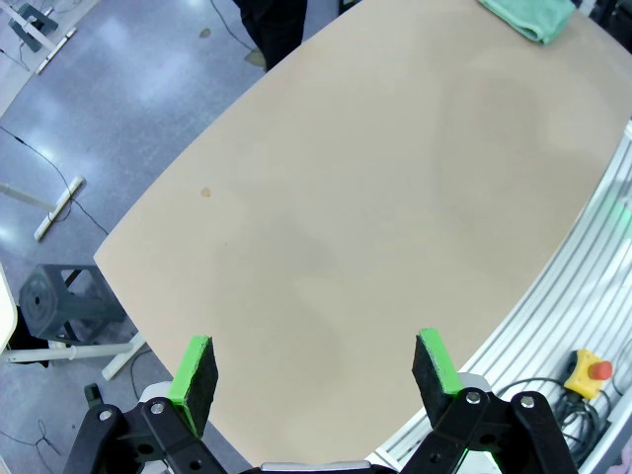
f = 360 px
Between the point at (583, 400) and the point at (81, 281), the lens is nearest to the point at (583, 400).
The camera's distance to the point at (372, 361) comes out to 50 cm.
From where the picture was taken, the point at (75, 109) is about 190 cm away.
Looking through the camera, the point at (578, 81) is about 54 cm away.
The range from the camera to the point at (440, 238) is 52 cm.
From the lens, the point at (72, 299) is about 126 cm away.
